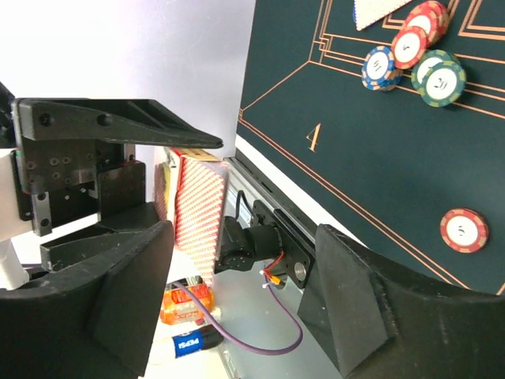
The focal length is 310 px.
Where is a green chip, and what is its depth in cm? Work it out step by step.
Pixel: (443, 86)
Edge pixels: (426, 73), (460, 95)
Size in the image = √((460 − 426)² + (95 − 73)²) = 40 px
True size ≈ 3.8 cm
Depth = focal length × true size / size in the image = 310 × 3.8 / 40 = 29.4 cm
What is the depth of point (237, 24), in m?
0.636
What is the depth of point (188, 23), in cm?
60.3
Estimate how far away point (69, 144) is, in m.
0.207
